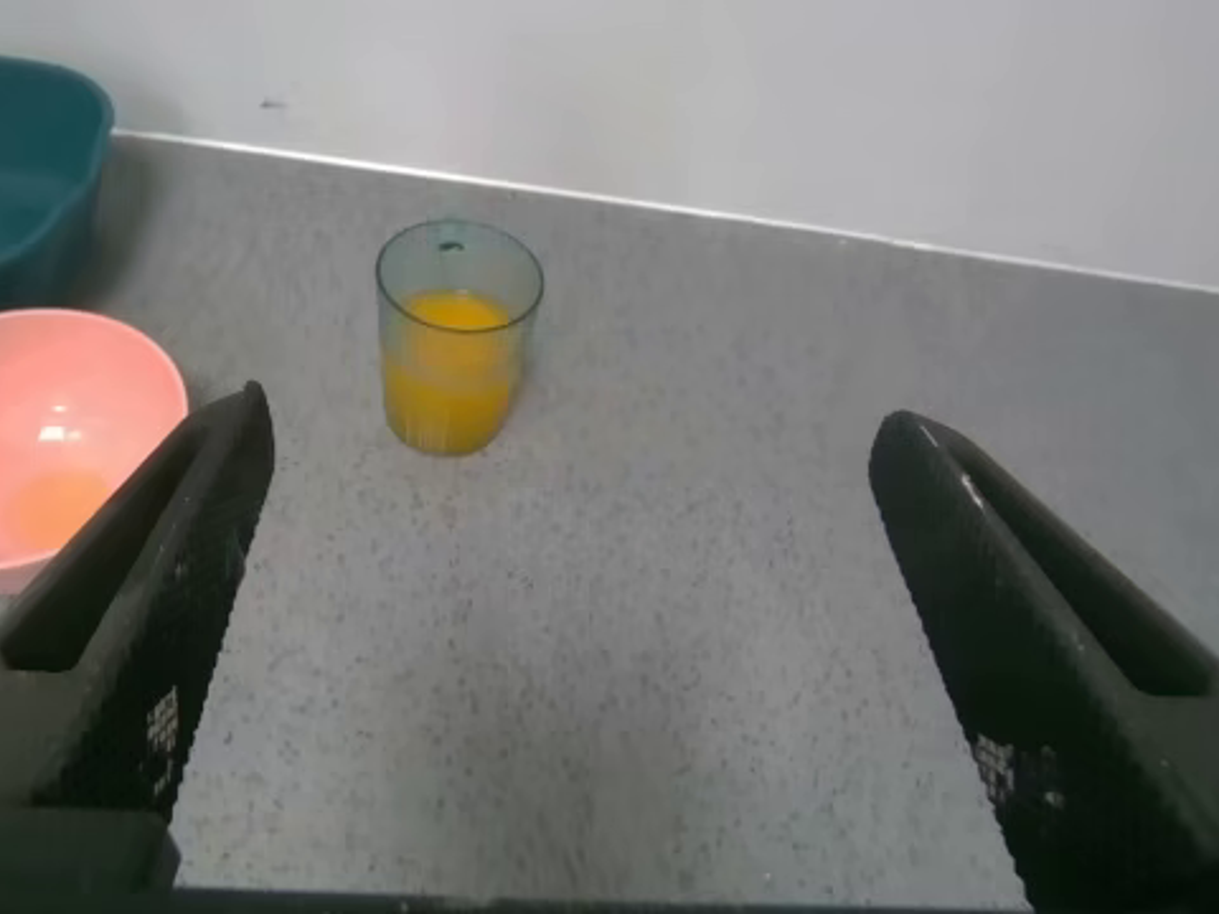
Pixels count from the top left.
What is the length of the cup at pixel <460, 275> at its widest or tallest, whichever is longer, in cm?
12.5 cm
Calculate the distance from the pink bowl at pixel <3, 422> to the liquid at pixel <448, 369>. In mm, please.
231 mm
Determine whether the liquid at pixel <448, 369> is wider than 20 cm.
no
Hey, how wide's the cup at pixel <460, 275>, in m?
0.073 m
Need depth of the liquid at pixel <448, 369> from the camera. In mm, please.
410 mm
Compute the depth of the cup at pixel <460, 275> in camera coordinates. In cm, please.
45.0 cm
